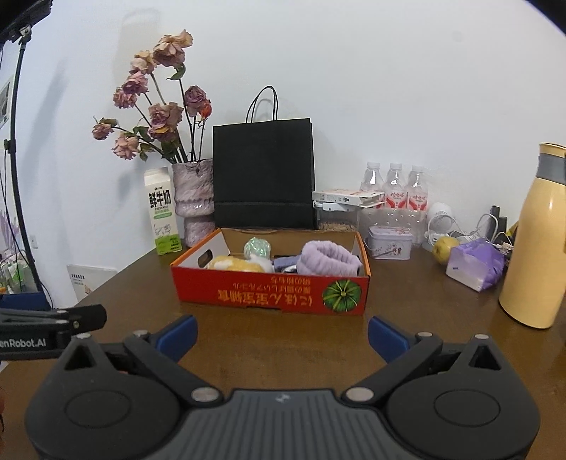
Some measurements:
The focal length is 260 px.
- depth reading for pixel (x=400, y=207): 0.634m
- depth reading for pixel (x=213, y=111): 0.670m
- estimated 3D distance, pixel (x=443, y=191) to pixel (x=213, y=111): 0.709m
- depth gap pixel (x=443, y=191) vs pixel (x=183, y=340): 0.533m
